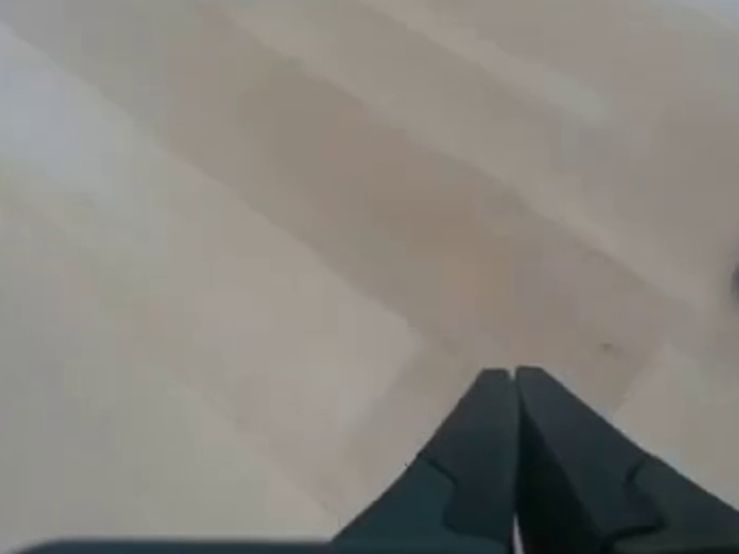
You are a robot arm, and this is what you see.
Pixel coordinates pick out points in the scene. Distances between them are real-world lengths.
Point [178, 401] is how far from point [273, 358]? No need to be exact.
1 inch.
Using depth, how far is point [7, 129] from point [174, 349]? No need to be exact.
4 inches.
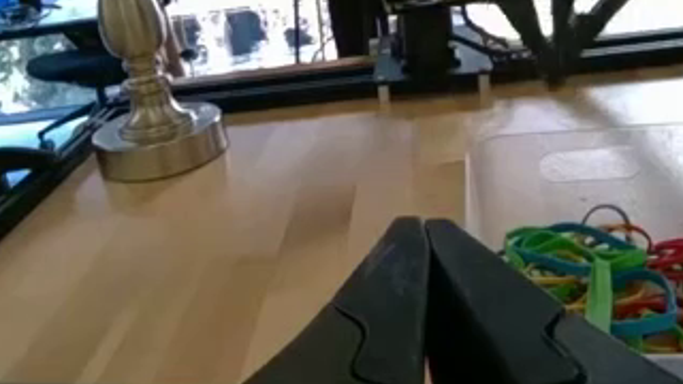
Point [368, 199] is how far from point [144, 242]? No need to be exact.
7 inches.
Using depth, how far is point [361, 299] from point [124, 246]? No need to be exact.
19 inches.
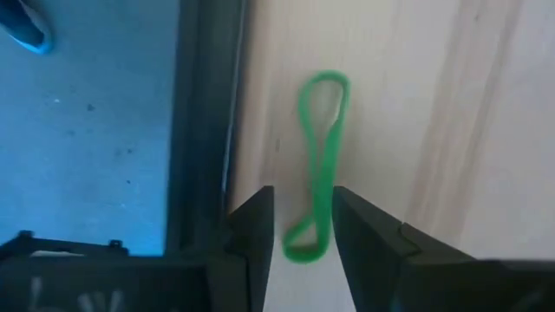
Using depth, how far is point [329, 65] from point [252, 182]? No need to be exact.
2 inches.
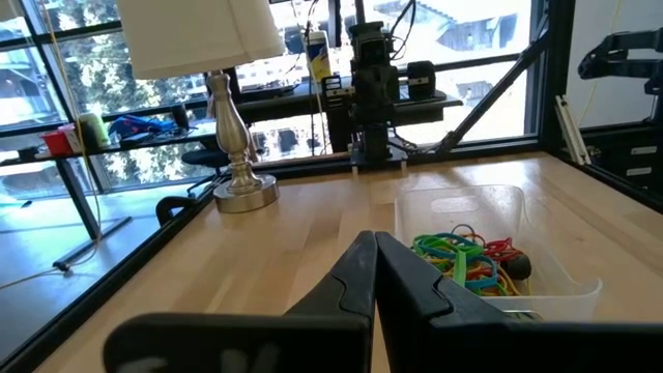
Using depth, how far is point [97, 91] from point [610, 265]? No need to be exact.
153 inches.
